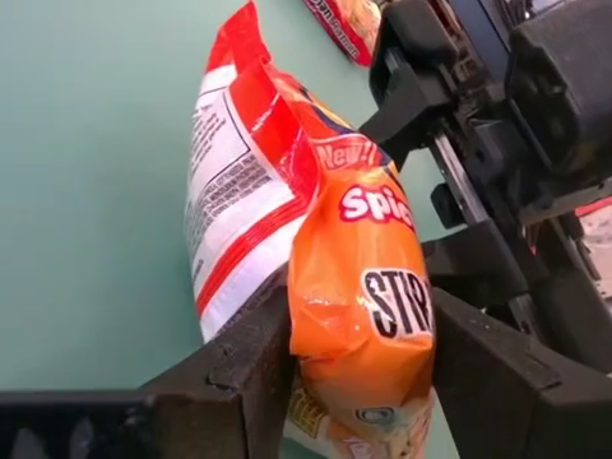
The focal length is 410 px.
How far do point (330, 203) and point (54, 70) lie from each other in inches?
4.10

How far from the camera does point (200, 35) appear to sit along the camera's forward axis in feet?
0.679

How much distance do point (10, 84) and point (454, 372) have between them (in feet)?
0.458

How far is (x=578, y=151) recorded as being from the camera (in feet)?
0.433

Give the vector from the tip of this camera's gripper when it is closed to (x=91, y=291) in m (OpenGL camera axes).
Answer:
(-0.072, 0.004, -0.004)

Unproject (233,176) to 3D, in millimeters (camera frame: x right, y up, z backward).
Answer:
(-18, 13, -106)

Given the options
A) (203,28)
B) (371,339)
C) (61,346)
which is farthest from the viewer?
(203,28)

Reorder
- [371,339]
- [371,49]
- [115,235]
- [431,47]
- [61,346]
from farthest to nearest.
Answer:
[371,49] → [431,47] → [115,235] → [61,346] → [371,339]

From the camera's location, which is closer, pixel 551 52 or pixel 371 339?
pixel 371 339

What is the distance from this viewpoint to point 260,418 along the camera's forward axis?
7.4 cm

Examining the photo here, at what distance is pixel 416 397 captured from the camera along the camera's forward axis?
88 mm

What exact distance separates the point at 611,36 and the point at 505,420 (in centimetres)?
12.2

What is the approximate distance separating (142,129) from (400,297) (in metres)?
0.115

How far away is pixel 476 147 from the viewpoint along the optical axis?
16.7cm

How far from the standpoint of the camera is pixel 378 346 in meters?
0.079

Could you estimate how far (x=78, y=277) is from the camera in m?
0.111

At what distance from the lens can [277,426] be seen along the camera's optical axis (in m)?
0.087

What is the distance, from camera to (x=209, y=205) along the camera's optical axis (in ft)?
0.355

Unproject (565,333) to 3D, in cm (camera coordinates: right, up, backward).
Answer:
(9.1, -3.7, -14.0)

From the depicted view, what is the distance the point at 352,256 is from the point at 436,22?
0.473 feet

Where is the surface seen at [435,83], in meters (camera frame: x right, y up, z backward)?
(0.056, 0.064, -0.178)

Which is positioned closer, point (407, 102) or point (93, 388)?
point (93, 388)

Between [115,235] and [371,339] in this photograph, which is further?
[115,235]

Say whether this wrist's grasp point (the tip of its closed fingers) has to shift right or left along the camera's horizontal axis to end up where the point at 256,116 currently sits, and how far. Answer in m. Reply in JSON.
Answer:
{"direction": "left", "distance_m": 0.027}

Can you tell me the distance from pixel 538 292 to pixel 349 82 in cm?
26.4

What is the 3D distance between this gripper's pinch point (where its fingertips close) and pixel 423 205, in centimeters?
28.6

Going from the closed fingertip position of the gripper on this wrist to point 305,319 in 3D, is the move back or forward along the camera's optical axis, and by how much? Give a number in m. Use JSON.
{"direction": "back", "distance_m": 0.026}
